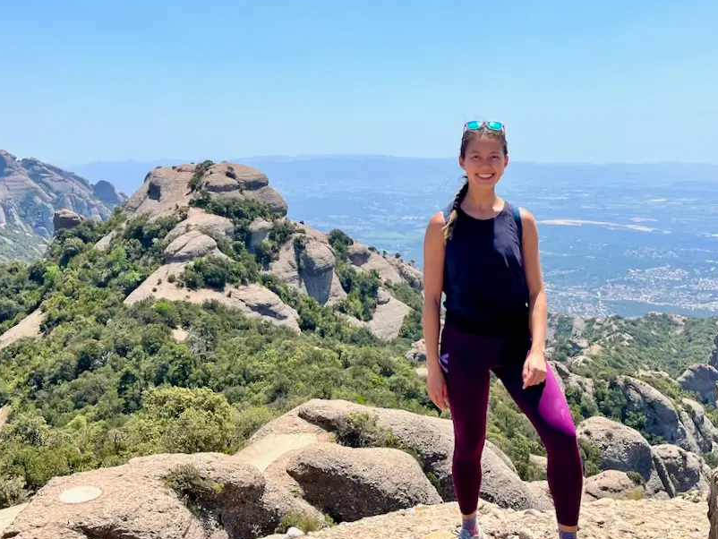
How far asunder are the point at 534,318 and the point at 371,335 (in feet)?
155

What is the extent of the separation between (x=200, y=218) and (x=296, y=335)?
2046 cm

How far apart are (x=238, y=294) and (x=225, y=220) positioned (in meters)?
12.6

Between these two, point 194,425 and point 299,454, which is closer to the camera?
point 299,454

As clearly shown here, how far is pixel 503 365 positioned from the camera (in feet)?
14.0

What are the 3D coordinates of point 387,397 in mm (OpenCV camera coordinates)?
(1275, 5788, 25559)

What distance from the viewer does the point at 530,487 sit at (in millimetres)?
12512

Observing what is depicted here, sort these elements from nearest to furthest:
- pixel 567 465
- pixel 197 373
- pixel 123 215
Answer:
1. pixel 567 465
2. pixel 197 373
3. pixel 123 215

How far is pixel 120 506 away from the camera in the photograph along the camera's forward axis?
22.7ft

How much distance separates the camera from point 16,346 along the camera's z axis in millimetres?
38132

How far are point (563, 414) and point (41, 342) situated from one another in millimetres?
41604

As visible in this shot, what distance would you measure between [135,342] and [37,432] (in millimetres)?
14118

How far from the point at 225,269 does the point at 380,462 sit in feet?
125

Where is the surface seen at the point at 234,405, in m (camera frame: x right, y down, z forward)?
(-5.23, 5.68, 23.55)

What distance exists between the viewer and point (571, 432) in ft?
13.1

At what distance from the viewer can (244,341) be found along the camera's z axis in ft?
119

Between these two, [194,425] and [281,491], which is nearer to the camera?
[281,491]

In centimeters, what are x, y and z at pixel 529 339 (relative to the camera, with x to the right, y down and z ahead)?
(130, 54, 433)

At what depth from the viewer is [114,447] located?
44.5 ft

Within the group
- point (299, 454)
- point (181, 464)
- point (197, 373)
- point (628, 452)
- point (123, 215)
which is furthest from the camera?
point (123, 215)

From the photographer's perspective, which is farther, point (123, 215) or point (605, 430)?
point (123, 215)

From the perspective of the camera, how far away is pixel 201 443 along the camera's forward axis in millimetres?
11918

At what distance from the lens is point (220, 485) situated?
316 inches
